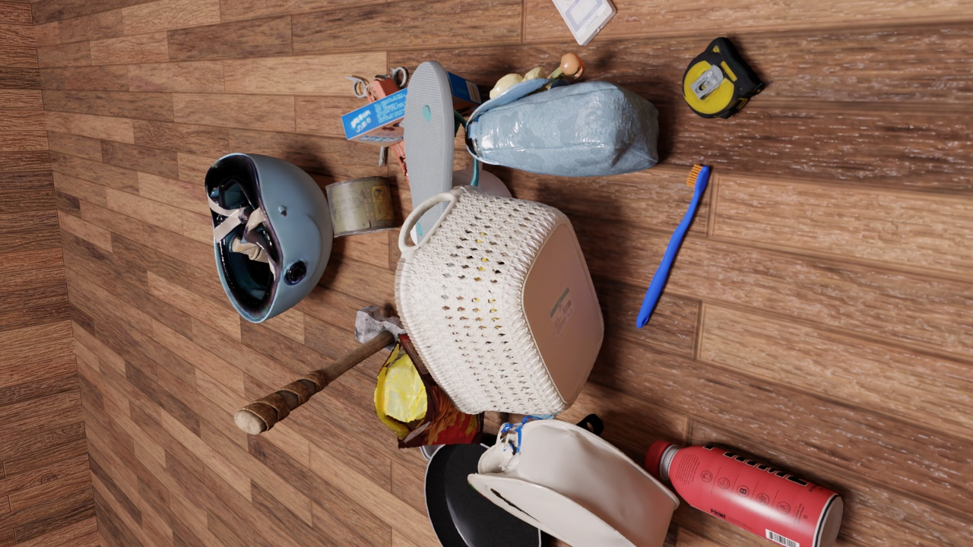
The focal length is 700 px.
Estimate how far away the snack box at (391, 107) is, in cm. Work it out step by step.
Edge pixels: (346, 138), (472, 82)
True span: about 16.7 cm
Span in the image = sqrt((472 - 346)^2 + (138 - 82)^2) = 138 px
Depth = focal length * true span / span in the image = 700 * 16.7 / 138 = 84.7 cm
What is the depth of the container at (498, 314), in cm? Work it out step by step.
Edge pixels: (475, 187), (475, 414)
True span: about 23.7 cm
Span in the image = 414 - 187 = 227 px
Depth = focal length * true span / span in the image = 700 * 23.7 / 227 = 73.1 cm
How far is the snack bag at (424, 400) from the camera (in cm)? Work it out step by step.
Edge pixels: (392, 350), (478, 443)
True span: about 14.7 cm
Span in the image = sqrt((478 - 392)^2 + (443 - 350)^2) = 127 px
Depth = focal length * true span / span in the image = 700 * 14.7 / 127 = 81.0 cm
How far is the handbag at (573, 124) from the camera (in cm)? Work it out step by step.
Edge pixels: (467, 120), (658, 139)
True span: about 19.3 cm
Span in the image = sqrt((658 - 467)^2 + (139 - 120)^2) = 192 px
Depth = focal length * true span / span in the image = 700 * 19.3 / 192 = 70.4 cm
